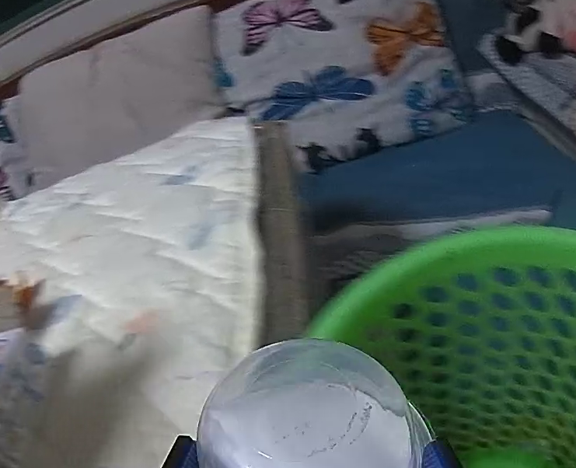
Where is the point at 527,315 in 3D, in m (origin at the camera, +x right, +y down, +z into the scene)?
(0.155, 0.048, 0.281)

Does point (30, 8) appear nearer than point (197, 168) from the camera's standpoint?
No

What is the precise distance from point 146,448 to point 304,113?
38.11 inches

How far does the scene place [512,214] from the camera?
0.782 meters

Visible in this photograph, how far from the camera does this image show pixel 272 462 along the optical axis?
101mm

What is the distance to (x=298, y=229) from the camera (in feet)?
1.232

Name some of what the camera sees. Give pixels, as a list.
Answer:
- clear plastic cup (308, 461)

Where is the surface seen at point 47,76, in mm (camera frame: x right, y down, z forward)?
(-654, -459, 1156)

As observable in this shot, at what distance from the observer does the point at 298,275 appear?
326mm

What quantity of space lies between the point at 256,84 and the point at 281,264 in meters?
0.864

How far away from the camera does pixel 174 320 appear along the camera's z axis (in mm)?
294

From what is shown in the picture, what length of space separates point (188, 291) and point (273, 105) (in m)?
0.864

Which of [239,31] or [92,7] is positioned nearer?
[239,31]

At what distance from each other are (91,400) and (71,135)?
41.95 inches

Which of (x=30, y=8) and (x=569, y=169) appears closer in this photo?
(x=569, y=169)

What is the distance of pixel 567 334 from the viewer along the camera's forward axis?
0.906ft

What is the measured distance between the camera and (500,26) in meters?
1.125

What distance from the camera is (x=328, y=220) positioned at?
3.036 feet
